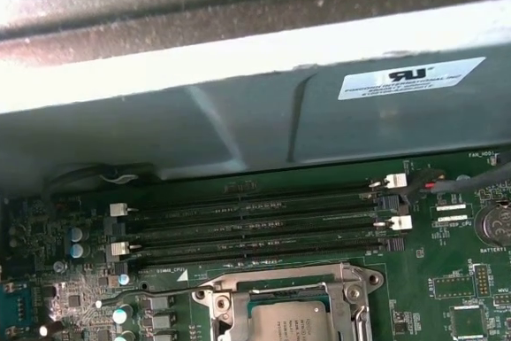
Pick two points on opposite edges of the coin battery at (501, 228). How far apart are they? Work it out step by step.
Physical size ≈ 2.2 cm
Endpoints: (496, 203), (505, 247)
Apparent size = √((505 − 496)² + (247 − 203)²) = 45 px
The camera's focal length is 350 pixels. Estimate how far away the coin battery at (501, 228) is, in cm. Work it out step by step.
Distance from the camera = focal length × physical size / apparent size = 350 × 2.2 / 45 = 17.1 cm
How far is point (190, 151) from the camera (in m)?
0.152
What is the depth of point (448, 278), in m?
0.183
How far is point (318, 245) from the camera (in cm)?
18.8
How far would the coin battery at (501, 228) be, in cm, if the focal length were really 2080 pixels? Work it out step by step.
Distance from the camera = focal length × physical size / apparent size = 2080 × 2.2 / 45 = 101.7 cm
